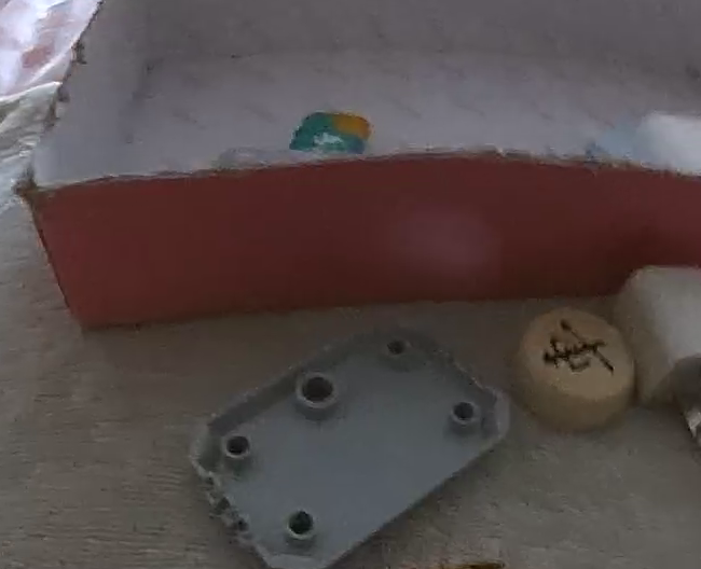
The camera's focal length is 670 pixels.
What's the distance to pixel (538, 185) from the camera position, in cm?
Somewhere near 15.1 centimeters.
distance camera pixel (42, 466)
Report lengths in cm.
That's 14.4 centimeters.
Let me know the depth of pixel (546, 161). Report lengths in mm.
That's 146 millimeters.
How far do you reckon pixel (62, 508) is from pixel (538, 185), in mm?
Close to 133 millimeters.
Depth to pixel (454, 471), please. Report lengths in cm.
That's 13.6 centimeters.
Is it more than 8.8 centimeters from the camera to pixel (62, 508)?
yes
